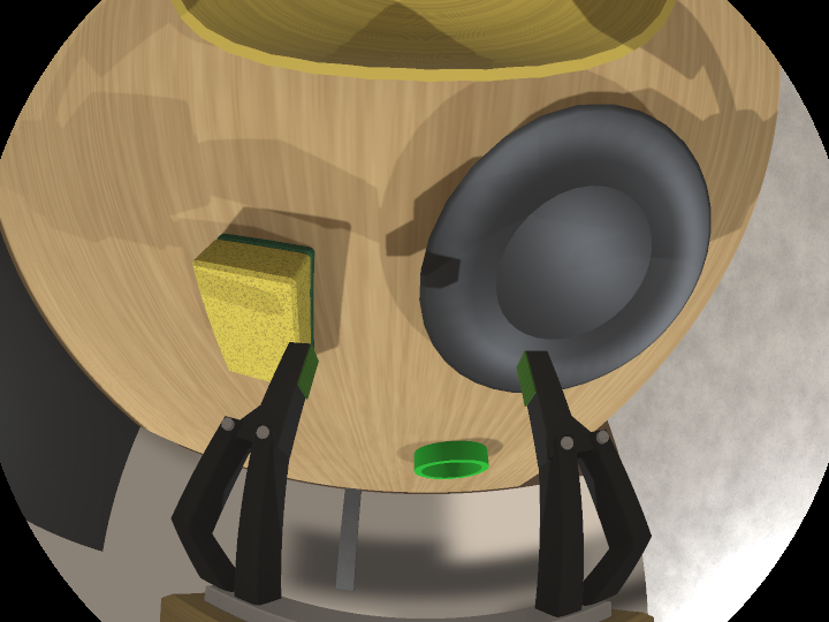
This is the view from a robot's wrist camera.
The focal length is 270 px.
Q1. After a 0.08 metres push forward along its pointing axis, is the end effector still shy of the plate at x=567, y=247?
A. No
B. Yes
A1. A

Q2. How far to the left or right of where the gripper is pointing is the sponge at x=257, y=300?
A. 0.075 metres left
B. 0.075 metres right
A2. A

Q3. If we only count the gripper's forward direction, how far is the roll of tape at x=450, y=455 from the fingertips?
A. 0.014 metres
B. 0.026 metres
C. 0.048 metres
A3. B

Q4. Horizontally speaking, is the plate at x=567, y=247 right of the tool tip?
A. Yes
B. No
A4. A

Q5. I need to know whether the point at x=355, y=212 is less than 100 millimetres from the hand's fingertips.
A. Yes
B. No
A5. A

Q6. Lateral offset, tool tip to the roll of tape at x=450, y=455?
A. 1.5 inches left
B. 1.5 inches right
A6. B

